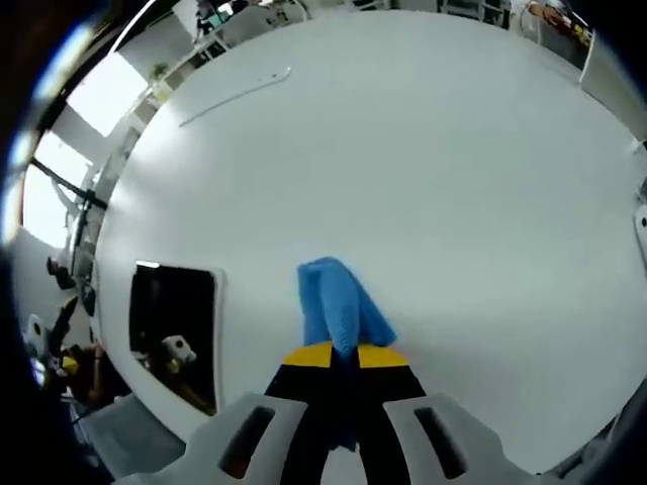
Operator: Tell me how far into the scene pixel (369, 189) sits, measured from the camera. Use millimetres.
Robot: It's roughly 175 millimetres from the lens.
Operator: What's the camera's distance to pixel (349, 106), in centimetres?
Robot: Depth: 21.3 centimetres.
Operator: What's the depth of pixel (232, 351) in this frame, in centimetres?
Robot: 16.2 centimetres, roughly.
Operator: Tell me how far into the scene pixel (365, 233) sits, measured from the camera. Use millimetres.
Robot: It's roughly 164 millimetres from the lens.
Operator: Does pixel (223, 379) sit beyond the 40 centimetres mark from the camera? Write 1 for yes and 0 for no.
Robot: 0
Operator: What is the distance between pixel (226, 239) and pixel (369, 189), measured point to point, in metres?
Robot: The distance is about 0.146 metres.
